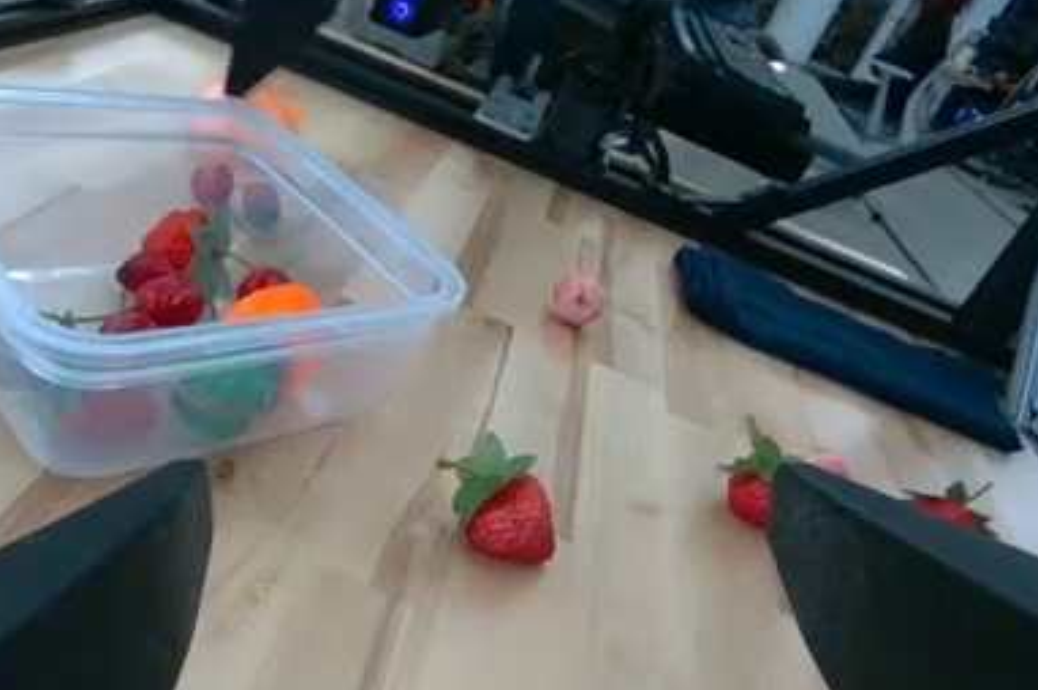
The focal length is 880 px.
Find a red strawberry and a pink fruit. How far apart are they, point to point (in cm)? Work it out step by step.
Red strawberry: at (169, 297), depth ~ 36.8 cm
Pink fruit: at (580, 294), depth ~ 56.0 cm
Difference in the image plane ~ 20.8 cm
Depth difference = 56.0 - 36.8 = 19.2 cm
Total distance = sqrt(difference in the image plane**2 + depth difference**2) = sqrt(20.8**2 + 19.2**2) = 28.3 cm
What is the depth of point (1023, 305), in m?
0.74
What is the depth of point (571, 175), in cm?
80.3
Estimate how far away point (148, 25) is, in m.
0.81
